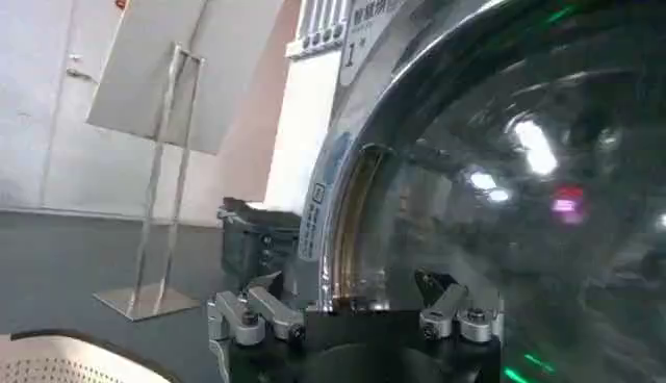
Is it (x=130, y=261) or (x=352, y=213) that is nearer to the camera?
(x=352, y=213)

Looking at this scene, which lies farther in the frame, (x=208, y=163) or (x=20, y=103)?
(x=208, y=163)

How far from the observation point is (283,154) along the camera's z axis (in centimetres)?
213.3

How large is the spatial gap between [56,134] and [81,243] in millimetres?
1133

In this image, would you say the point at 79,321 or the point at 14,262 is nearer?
the point at 79,321

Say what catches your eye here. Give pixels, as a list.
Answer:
- door (498, 186)
- metal sign stand (155, 208)

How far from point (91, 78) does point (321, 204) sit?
314.1cm

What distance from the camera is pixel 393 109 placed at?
371 mm

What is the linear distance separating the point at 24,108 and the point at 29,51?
0.41 metres

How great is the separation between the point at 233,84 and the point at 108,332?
44.20 inches

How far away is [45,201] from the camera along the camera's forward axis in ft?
8.60

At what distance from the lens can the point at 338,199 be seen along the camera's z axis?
39.8 cm

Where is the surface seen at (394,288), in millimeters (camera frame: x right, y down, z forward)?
(69, 109, 414)

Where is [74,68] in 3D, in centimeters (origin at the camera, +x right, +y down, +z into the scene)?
(-202.0, -99.8, 261.9)

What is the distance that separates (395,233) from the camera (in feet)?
1.37

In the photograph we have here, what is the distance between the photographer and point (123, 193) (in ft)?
9.78

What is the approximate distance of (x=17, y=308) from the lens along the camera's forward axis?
1.16 meters

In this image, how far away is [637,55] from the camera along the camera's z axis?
260 millimetres
